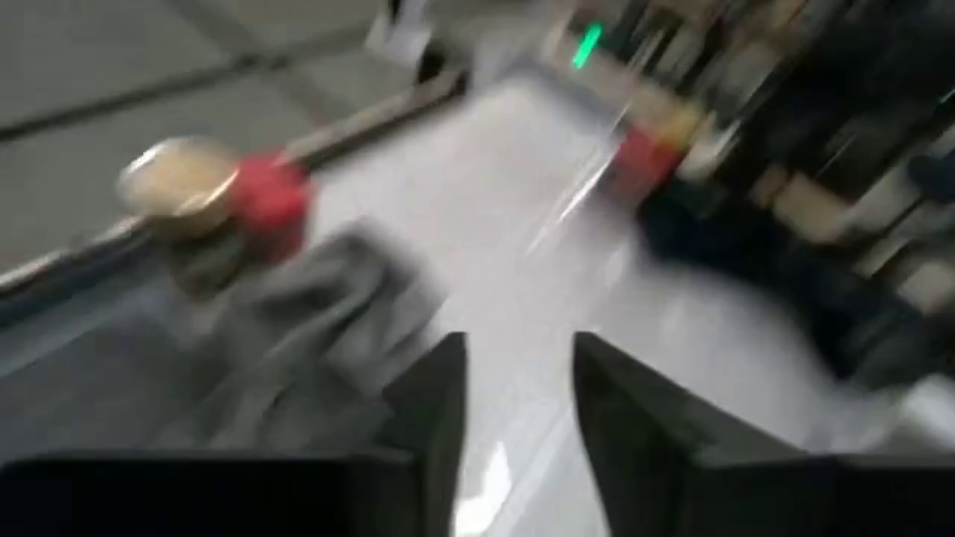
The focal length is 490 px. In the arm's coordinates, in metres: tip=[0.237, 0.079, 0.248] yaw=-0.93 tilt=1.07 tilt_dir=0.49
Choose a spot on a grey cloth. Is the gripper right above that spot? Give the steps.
Grey cloth: pixel (299, 351)
Where the gripper would land: below the picture
Offset right in the picture ≈ -0.079 m
Offset up in the picture ≈ 0.109 m
Picture right, in the arm's axes = (cos(yaw), sin(yaw)) = (cos(-0.93), sin(-0.93)) = (0.598, -0.802)
Picture up, in the arm's axes = (-sin(yaw), cos(yaw)) = (0.802, 0.598)
Move = offset right * picture right + offset up * picture up = -0.079 * (0.598, -0.802) + 0.109 * (0.802, 0.598) = (0.040, 0.129) m
Target = tip + move = (0.237, 0.079) + (0.040, 0.129) = (0.277, 0.208) m
Length of the move = sqrt(0.040^2 + 0.129^2) = 0.135 m
Lined up (within 0.02 m)? 0.135 >= 0.02, so no
